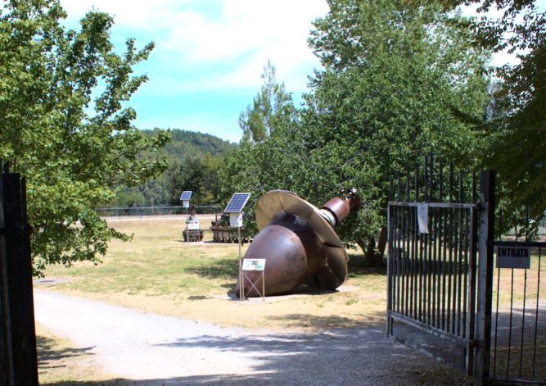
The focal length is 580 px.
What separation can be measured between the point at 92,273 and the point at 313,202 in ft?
27.4

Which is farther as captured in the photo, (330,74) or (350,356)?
(330,74)

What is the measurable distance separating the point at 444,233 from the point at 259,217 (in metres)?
11.6

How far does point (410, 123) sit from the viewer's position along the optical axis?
19.9 m

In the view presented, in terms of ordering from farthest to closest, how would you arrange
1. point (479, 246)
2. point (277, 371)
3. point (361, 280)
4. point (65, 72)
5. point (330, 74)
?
point (330, 74), point (361, 280), point (65, 72), point (277, 371), point (479, 246)

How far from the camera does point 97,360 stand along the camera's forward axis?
30.4 ft

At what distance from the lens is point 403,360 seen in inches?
309

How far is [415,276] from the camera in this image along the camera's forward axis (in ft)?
21.1

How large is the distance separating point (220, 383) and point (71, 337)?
5492mm

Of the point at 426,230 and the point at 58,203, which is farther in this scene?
the point at 58,203

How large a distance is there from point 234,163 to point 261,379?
15.1 m

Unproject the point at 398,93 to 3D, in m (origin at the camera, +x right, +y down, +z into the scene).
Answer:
(4.43, -3.53, 20.67)

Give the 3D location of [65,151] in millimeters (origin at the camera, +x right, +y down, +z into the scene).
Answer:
(-3135, -632, 8844)

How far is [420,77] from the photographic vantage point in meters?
21.1

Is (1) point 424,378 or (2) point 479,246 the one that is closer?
(2) point 479,246

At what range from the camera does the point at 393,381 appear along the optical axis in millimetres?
6523

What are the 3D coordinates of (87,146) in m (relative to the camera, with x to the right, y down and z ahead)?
(-2.77, -0.70, 8.74)

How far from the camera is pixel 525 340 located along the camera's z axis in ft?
30.6

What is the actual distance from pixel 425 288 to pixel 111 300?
11.3m

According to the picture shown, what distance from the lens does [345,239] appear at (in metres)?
19.7

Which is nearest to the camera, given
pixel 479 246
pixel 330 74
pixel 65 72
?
pixel 479 246

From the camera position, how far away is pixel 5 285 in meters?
2.55

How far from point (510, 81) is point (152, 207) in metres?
47.4
